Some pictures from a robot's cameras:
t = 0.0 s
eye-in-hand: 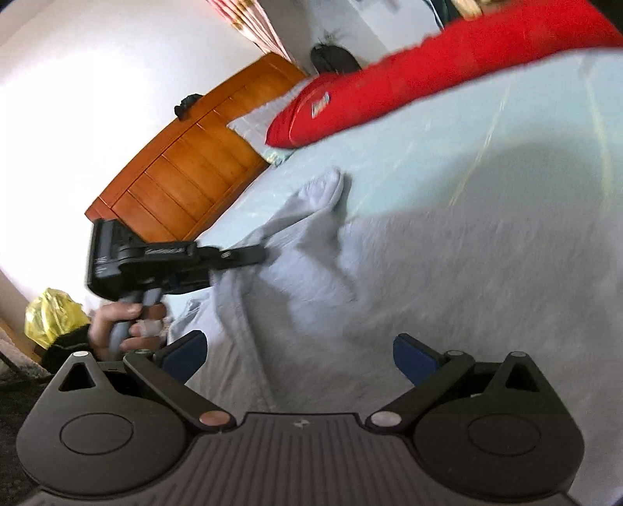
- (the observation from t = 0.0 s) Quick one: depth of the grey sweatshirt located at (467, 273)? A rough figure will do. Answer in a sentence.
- I'd say 201 mm.
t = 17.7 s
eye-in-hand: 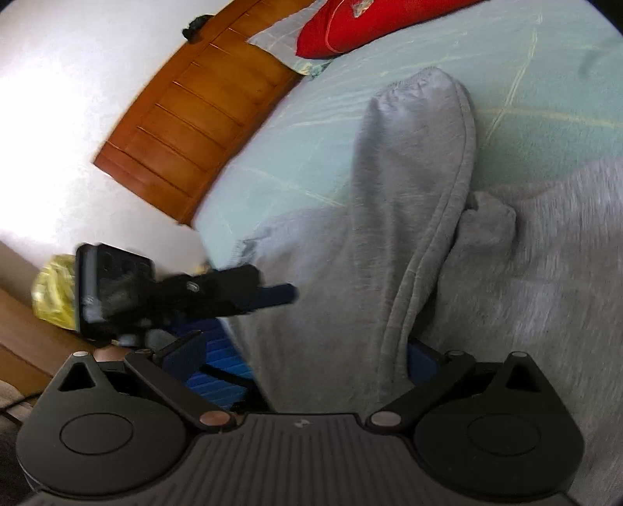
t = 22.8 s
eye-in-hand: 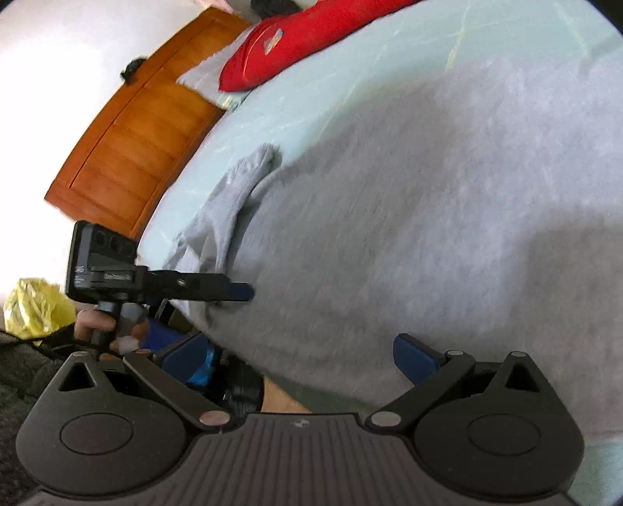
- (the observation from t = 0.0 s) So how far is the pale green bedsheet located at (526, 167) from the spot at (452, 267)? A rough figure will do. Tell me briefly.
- About 150 mm apart.
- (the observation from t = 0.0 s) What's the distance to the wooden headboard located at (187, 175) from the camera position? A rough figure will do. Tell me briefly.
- Estimated at 1383 mm.
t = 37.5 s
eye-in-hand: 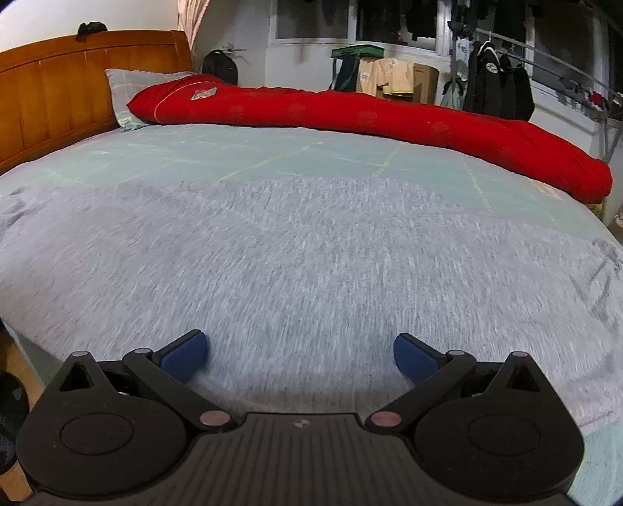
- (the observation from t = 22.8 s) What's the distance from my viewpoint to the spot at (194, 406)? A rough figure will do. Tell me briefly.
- Close to 62 mm.
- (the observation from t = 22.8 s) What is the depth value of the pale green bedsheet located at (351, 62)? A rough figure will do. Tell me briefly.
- 476 mm, roughly.
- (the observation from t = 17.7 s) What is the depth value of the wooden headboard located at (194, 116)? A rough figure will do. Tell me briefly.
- Estimated at 1110 mm.
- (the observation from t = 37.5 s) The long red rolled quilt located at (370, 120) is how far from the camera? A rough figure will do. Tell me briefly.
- 672 mm or so.
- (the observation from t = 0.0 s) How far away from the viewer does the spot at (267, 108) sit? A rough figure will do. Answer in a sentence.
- I'd estimate 1413 mm.
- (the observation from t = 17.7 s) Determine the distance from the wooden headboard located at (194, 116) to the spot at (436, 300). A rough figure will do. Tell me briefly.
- Looks like 1329 mm.
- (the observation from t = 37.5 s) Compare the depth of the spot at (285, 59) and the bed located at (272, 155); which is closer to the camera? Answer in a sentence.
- The bed located at (272, 155) is nearer.
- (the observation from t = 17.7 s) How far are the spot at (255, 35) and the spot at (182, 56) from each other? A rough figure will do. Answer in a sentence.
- They're about 356 mm apart.
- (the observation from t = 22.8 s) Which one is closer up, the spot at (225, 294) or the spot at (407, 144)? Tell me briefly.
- Should be the spot at (407, 144).
